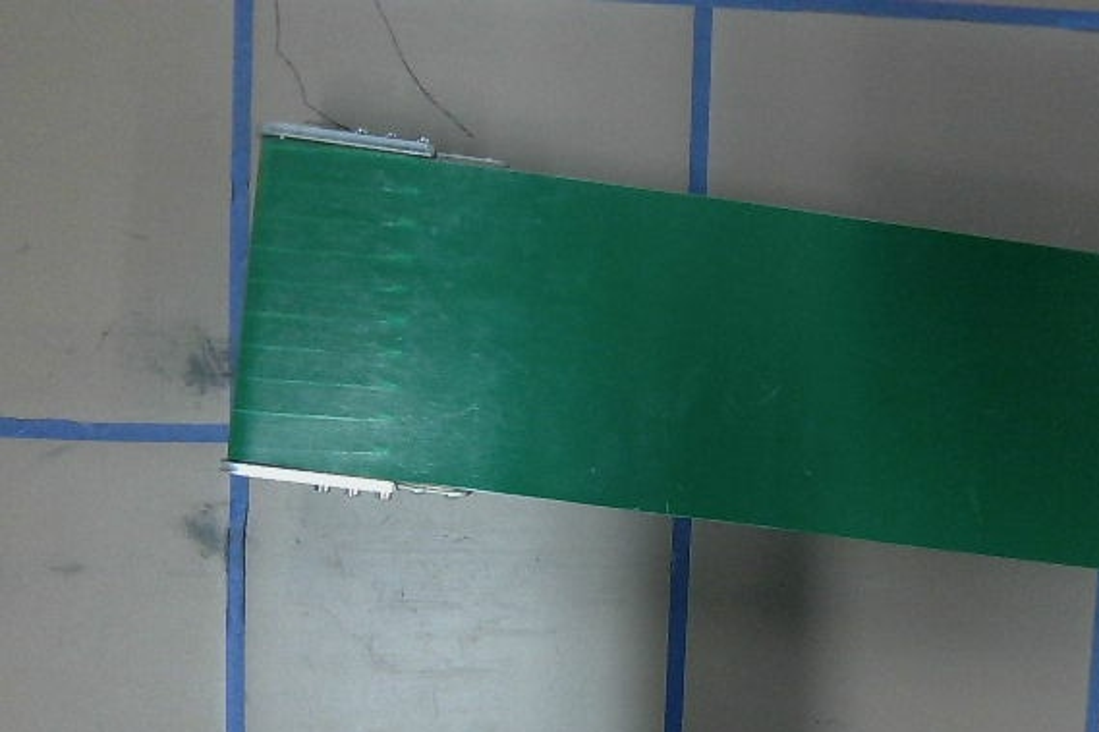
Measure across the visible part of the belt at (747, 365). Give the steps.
Actual span ≈ 14.9 cm
Endpoints: (728, 520), (768, 208)
Apparent span = √((768 - 728)² + (520 - 208)²) = 315 px
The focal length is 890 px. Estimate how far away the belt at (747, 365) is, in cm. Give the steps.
Distance from the camera = focal length · actual span / apparent span = 890 · 14.9 / 315 = 42.1 cm
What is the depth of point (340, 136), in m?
0.406
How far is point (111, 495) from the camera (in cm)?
48.0
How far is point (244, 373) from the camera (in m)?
0.412
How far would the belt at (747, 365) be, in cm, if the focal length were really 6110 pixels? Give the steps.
Distance from the camera = focal length · actual span / apparent span = 6110 · 14.9 / 315 = 289.0 cm
